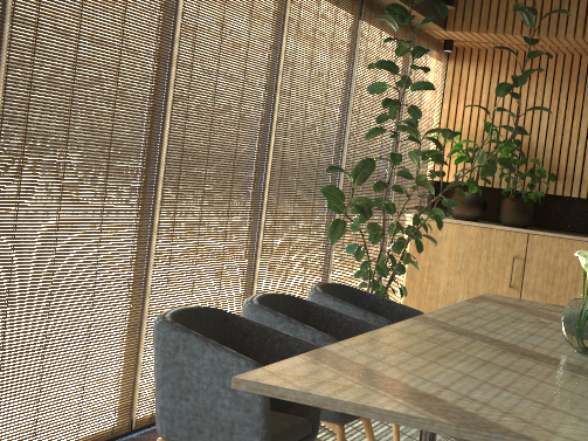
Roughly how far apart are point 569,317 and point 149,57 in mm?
2522

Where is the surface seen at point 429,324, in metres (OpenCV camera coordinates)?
(0.67, 0.52, 5.18)

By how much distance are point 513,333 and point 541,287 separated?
503 centimetres

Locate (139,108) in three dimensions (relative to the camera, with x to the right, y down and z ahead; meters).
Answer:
(-0.82, -0.60, 5.48)

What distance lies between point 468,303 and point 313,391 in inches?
123

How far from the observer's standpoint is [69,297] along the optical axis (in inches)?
201

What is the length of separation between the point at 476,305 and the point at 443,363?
2145mm

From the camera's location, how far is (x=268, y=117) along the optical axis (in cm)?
701

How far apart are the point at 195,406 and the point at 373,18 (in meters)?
4.98

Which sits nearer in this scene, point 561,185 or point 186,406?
point 186,406

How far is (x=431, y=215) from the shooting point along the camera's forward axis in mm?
8953

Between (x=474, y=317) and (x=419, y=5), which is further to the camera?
(x=419, y=5)

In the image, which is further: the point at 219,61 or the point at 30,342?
the point at 219,61

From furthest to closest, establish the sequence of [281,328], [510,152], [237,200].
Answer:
[510,152]
[237,200]
[281,328]

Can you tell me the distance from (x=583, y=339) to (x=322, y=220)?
3.66 m

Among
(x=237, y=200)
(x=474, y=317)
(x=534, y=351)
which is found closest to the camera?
(x=534, y=351)

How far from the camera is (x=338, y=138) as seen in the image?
8.30m

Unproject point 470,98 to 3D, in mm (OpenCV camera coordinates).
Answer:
(1855, -1280, 10934)

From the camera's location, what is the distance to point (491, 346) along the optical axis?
471 centimetres

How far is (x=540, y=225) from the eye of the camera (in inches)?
428

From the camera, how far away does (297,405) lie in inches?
187

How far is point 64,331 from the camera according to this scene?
5113 millimetres

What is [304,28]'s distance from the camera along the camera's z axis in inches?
290
